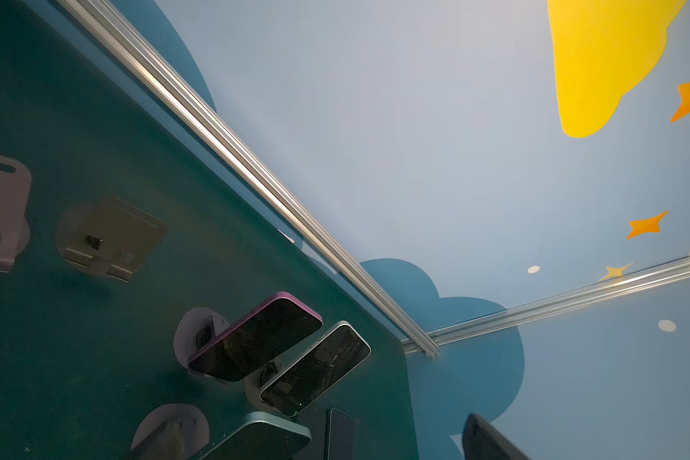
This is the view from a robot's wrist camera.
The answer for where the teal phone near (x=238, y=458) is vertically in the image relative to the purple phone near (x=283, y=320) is down.
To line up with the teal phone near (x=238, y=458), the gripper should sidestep left.
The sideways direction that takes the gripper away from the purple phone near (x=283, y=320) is right.
